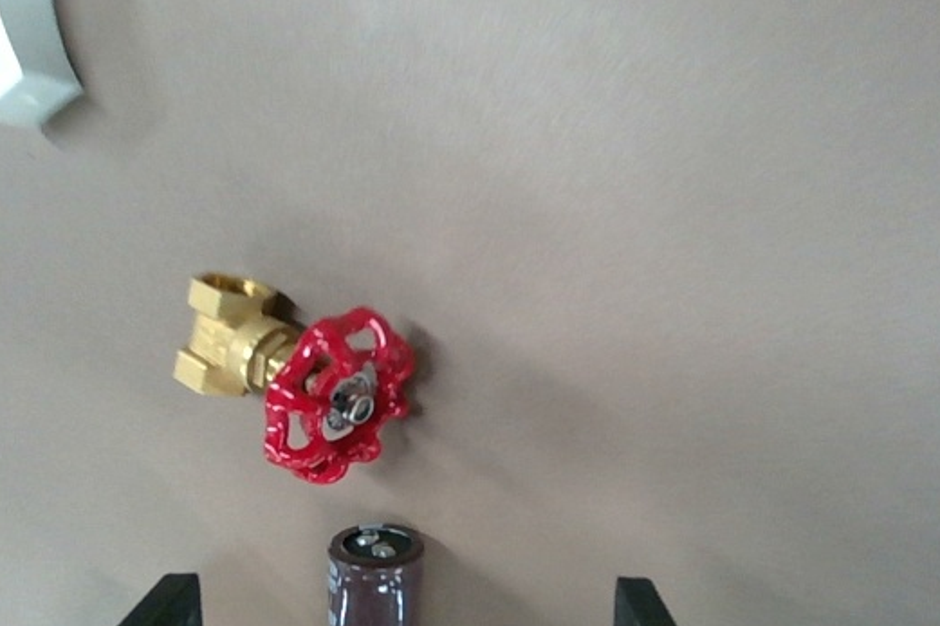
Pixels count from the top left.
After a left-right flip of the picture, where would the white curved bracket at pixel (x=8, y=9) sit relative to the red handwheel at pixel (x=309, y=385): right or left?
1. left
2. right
2
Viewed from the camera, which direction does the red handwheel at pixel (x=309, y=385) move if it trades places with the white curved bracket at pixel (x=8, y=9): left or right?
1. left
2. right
1
